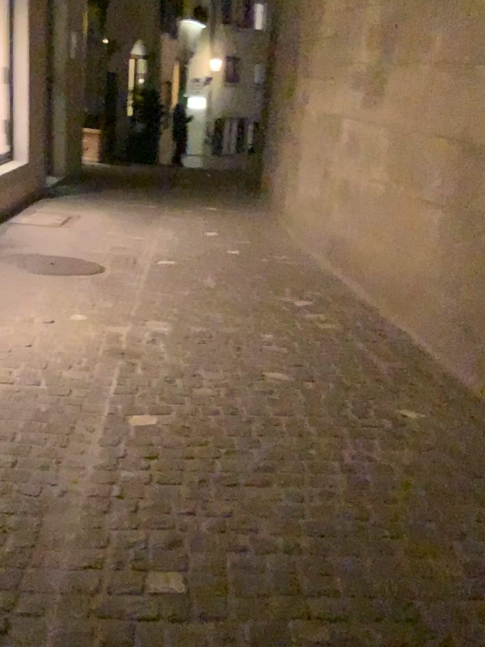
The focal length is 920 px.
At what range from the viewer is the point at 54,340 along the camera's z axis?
178 inches

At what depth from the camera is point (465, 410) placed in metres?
3.89

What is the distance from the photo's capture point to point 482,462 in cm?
336

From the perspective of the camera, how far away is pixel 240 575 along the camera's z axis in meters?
2.52

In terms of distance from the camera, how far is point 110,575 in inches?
97.8

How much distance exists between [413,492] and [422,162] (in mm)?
2493

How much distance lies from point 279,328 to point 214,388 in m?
1.05

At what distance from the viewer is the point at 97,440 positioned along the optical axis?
11.1 ft

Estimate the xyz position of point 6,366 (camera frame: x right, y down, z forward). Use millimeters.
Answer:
(-1064, 193, 4094)

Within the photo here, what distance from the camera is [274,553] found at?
8.69 ft

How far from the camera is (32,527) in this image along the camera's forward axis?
8.85ft

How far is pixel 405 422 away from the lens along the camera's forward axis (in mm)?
3704

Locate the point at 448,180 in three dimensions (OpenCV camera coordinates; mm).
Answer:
(1022, -707, 4764)

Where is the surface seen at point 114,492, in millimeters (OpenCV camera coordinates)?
(-417, 553, 2967)
